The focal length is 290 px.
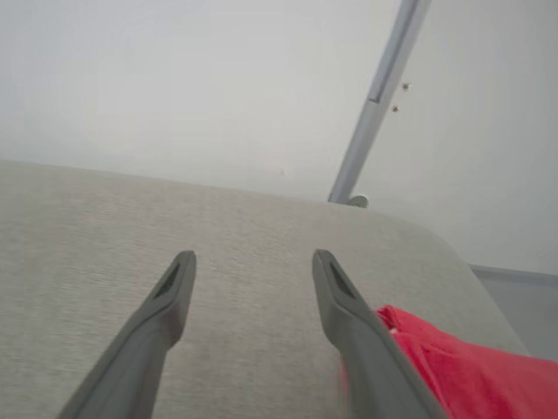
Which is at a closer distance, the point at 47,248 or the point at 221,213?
the point at 47,248

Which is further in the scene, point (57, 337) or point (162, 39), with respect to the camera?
point (162, 39)

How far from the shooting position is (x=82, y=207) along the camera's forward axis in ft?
0.903

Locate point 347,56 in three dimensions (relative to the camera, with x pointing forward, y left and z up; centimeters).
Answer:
(44.2, -10.3, 23.2)

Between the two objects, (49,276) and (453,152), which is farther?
(453,152)

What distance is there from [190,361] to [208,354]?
1.3 centimetres

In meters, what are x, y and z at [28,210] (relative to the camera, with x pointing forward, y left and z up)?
(0.253, 0.248, -0.002)

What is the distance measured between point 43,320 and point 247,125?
1.285ft

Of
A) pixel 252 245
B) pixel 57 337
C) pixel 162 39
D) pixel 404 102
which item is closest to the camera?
pixel 57 337

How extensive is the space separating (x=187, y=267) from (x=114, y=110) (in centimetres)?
44.6

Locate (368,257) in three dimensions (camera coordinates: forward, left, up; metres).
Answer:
(0.324, -0.097, -0.052)

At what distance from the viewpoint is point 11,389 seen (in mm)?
143

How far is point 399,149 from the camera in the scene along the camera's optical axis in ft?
1.841

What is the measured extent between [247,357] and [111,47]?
437 millimetres

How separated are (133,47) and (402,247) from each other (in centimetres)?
45.2

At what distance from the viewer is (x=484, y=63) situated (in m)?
0.485

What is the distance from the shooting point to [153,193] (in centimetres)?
32.3

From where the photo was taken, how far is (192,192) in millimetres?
344

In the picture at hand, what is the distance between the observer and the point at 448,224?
2.331 feet

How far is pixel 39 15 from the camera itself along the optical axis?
0.335 meters

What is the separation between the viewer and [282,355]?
207 mm

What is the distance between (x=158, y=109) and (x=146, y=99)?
0.073ft

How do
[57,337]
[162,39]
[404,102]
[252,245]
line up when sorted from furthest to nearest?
[404,102] > [162,39] > [252,245] > [57,337]
